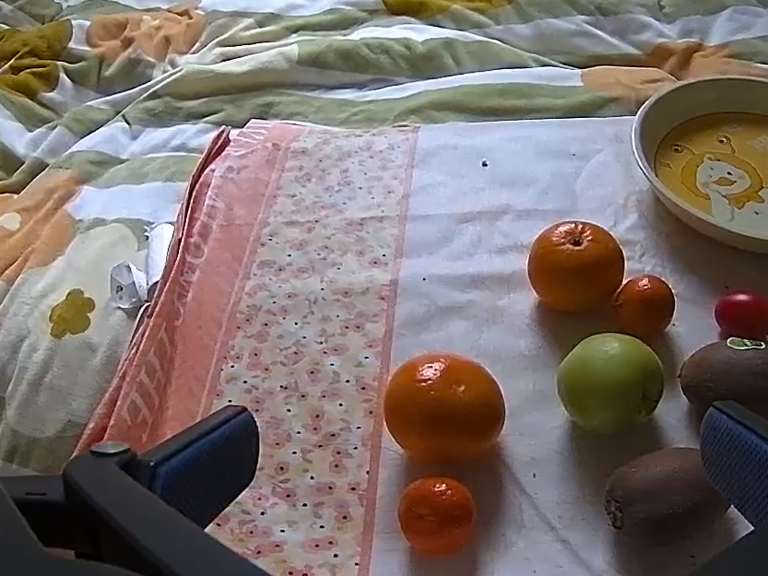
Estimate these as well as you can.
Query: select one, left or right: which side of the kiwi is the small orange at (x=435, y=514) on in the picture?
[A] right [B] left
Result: [B]
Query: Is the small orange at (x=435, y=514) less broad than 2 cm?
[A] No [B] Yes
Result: [A]
